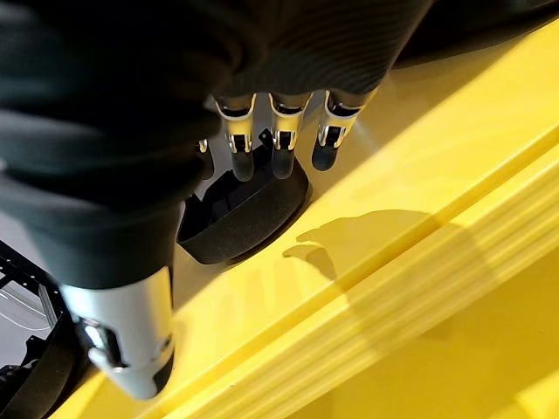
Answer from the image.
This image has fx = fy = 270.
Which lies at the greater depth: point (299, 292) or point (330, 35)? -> point (299, 292)
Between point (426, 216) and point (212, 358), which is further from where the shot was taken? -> point (212, 358)
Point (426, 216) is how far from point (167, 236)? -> 0.108 m
